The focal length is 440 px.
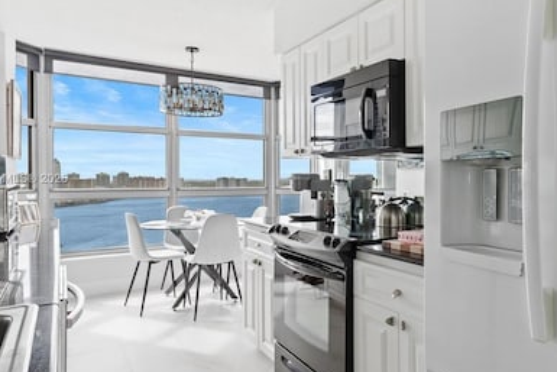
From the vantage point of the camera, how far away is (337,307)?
2052 mm

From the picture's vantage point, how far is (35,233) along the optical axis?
3291 mm

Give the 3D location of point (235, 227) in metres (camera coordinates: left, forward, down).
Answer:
(0.38, 4.30, 0.40)

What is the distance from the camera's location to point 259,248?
3099mm

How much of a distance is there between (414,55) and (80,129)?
4357mm

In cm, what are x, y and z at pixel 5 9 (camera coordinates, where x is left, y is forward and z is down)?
(186, 336, -123)

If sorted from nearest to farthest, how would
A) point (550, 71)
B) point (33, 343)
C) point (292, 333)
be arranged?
point (550, 71), point (33, 343), point (292, 333)

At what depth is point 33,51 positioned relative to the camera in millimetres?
5051

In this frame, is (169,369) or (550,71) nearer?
(550,71)

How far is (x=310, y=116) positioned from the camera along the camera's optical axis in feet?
10.0

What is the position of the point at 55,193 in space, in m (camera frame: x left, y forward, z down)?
(2.40, 5.30, 0.07)

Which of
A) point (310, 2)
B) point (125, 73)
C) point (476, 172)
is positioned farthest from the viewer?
point (125, 73)

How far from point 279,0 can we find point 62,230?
3.38 m

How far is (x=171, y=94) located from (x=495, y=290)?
154 inches

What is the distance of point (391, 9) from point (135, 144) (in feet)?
13.6

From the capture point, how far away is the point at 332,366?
2.10 metres

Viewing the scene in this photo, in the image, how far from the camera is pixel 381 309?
182 centimetres

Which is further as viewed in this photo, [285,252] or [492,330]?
[285,252]

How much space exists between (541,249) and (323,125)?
73.5 inches

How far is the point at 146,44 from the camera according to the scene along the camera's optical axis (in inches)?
184

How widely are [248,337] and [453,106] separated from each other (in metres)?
2.86

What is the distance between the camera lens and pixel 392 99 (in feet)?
6.90

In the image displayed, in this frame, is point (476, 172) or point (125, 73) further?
point (125, 73)
